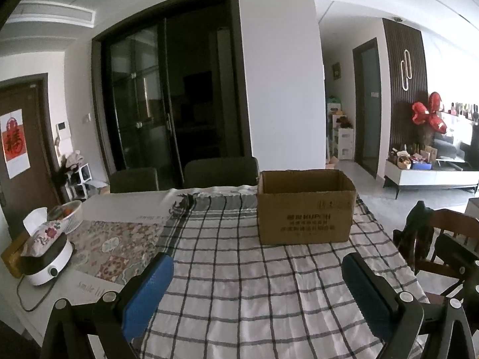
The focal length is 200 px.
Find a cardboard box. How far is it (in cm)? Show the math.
Position in the image: (303, 207)
Edge pixels: (257, 208), (354, 205)
Size in the image = sqrt((354 - 257)**2 + (208 - 205)**2) = 97 px
True size ~ 22.7 cm
Depth = focal length * true size / size in the image = 200 * 22.7 / 97 = 46.8 cm
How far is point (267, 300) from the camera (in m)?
0.360
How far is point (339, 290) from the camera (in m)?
0.359
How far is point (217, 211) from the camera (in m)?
0.704
